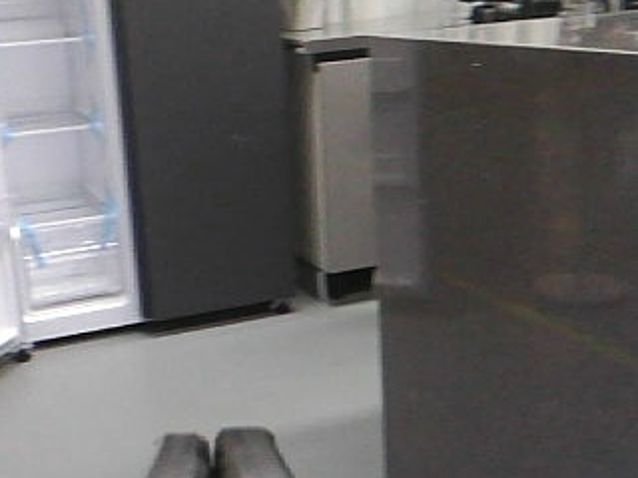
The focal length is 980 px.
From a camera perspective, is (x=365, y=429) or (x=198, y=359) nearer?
(x=365, y=429)

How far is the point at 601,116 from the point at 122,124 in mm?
1893

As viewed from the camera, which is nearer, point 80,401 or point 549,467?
point 549,467

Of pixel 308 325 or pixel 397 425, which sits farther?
pixel 308 325

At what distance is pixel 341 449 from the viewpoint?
2166mm

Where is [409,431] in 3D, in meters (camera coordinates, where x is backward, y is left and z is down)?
(-1.650, -0.147, 0.317)

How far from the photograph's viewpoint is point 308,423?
7.524 feet

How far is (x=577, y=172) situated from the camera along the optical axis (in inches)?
46.50

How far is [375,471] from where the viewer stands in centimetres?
207.1

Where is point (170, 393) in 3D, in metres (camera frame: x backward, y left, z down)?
(-2.482, 0.377, 0.395)

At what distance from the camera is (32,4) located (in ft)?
10.187

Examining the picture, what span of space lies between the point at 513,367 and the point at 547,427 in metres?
0.090

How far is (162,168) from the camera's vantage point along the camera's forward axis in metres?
2.818

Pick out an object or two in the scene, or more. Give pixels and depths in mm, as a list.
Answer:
- fridge (62,76): 3174 mm

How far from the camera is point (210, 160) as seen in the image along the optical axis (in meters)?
2.874

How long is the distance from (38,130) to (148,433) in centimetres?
126.9

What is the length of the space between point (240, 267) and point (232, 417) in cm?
74.2

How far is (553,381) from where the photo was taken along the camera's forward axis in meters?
1.287
